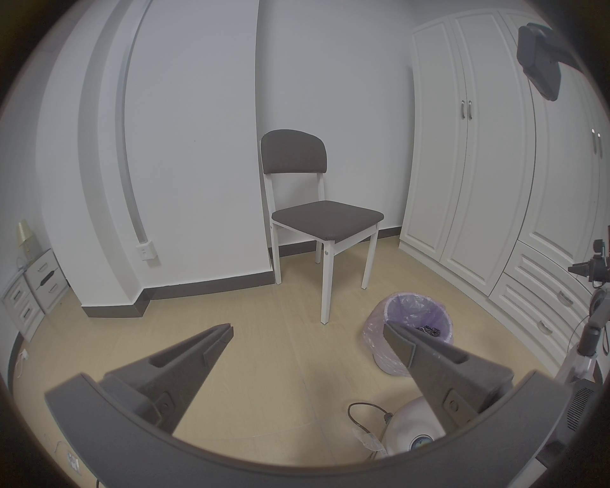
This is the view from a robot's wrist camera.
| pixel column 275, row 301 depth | 81.9 cm |
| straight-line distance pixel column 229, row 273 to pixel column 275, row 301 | 28.6 cm |
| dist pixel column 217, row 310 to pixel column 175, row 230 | 44.4 cm |
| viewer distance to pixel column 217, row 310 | 73.9 cm |
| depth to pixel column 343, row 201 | 118.1 cm |
